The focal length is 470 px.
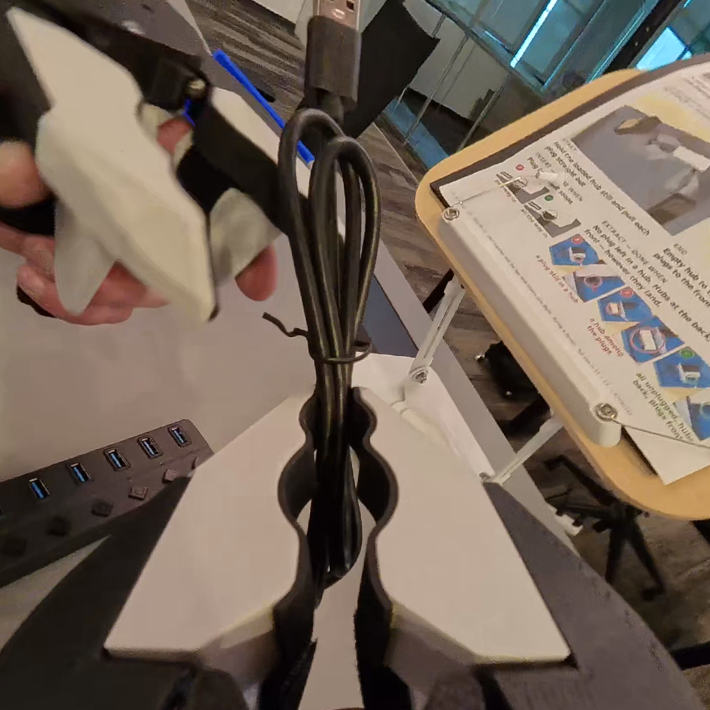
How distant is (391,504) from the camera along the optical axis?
8.6cm

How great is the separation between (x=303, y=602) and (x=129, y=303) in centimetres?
17.1

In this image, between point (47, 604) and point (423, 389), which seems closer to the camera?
point (47, 604)

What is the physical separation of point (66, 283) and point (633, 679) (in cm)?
16.4

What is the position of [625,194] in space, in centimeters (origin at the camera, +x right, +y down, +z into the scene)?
(20.1, -11.4, 38.8)

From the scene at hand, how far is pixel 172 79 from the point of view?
178 mm

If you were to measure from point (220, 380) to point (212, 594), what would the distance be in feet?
1.116

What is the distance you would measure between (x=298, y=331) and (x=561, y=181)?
261 mm

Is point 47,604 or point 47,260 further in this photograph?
point 47,260

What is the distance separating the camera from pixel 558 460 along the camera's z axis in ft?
6.686

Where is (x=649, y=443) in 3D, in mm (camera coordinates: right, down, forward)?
(175, 55, 284)

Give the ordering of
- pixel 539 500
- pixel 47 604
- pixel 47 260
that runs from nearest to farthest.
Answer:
pixel 47 604 → pixel 47 260 → pixel 539 500

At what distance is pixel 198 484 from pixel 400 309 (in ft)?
1.879

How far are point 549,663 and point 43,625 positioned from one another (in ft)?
0.231

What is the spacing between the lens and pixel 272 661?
65mm

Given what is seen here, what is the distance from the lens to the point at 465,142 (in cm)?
501.7

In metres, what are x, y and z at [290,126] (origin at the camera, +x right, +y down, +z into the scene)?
(-0.016, -0.054, 0.126)

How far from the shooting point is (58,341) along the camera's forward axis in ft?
1.106

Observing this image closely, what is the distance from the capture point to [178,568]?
0.228 ft

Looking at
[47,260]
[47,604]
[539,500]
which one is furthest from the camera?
[539,500]

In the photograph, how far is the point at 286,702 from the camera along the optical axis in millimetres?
236

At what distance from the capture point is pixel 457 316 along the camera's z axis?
2.761 metres
